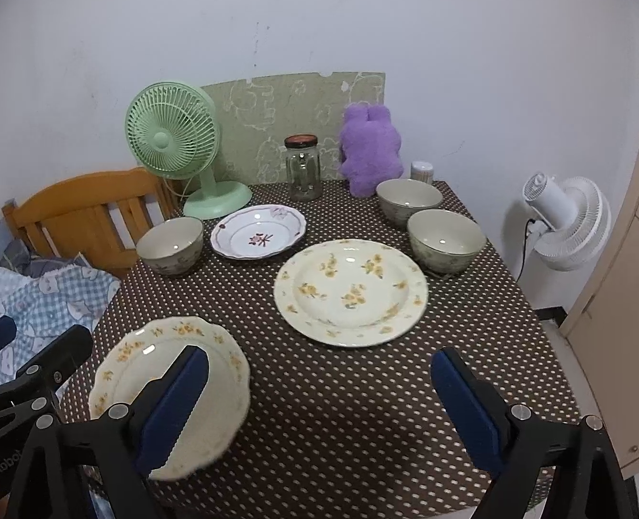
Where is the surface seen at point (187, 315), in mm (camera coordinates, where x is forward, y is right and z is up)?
(394, -192, -81)

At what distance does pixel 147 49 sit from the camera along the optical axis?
0.49 metres

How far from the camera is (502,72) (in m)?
0.53

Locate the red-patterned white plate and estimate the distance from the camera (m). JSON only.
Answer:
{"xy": [258, 237], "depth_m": 0.529}

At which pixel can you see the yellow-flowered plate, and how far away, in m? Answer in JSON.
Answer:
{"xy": [350, 292], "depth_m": 0.410}

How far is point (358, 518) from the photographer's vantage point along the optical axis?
0.19m

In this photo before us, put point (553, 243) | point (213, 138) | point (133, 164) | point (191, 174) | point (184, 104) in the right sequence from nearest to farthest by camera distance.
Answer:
point (184, 104) → point (213, 138) → point (191, 174) → point (553, 243) → point (133, 164)

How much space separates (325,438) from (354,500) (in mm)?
72

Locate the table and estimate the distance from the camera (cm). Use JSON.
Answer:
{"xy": [369, 419], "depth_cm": 26.9}

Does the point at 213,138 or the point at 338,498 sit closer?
the point at 338,498

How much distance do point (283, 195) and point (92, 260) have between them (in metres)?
0.79

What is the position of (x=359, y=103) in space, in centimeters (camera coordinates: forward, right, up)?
(61.8, 9.4, 36.7)

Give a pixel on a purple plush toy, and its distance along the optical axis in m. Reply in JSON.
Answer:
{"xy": [369, 151], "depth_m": 0.594}

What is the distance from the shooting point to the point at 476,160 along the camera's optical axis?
69.2 cm

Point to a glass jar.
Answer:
(303, 168)

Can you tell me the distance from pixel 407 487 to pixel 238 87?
0.77 metres

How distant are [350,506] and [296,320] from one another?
0.22 m

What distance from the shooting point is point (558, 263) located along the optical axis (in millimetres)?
584

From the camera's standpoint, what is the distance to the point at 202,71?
1.801ft

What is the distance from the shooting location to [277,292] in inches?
14.89

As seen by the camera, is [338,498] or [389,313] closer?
[338,498]

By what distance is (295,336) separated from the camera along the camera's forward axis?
0.36 meters

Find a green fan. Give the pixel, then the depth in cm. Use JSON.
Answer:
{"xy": [178, 146], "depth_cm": 46.8}
